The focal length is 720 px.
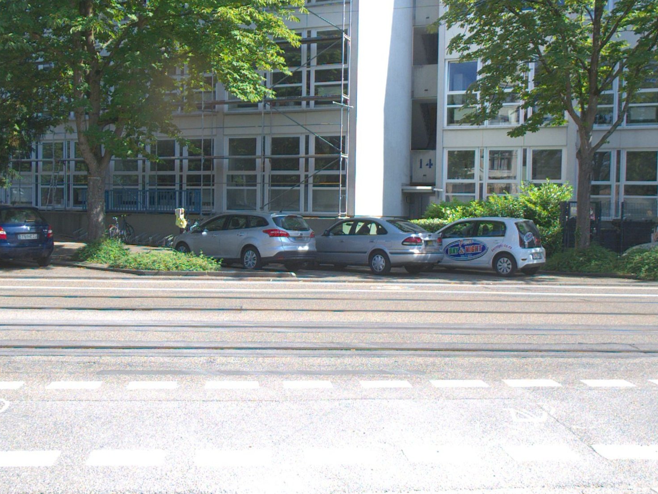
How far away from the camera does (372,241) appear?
18405 millimetres

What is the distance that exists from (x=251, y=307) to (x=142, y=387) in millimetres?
4905

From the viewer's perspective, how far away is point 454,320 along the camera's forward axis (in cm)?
1033

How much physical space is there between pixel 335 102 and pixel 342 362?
717 inches

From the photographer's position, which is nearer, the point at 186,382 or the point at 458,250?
the point at 186,382

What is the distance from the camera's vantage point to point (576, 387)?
6.71 meters

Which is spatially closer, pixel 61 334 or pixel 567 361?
pixel 567 361

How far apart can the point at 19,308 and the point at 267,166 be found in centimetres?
1745

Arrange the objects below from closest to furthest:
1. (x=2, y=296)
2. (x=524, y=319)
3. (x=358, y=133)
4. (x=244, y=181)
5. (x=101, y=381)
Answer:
(x=101, y=381), (x=524, y=319), (x=2, y=296), (x=358, y=133), (x=244, y=181)

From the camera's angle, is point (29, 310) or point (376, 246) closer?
point (29, 310)

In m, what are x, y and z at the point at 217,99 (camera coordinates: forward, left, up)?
(28.13, 4.39, 5.54)

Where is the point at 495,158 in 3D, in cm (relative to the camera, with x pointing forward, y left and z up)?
(3671, -843, 425)

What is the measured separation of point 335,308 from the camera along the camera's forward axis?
1138cm

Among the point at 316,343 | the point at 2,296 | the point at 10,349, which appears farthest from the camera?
the point at 2,296

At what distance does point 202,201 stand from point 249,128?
3.25 meters

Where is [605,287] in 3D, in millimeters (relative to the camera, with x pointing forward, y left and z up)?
(16372, -6185, -854)

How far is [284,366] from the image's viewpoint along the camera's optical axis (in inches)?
288

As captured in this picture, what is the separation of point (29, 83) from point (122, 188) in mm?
9779

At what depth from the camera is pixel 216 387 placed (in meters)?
6.54

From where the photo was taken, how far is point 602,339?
9101mm

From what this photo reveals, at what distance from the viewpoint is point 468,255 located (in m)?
19.2

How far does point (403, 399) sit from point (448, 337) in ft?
9.56

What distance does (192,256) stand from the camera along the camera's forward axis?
56.9ft
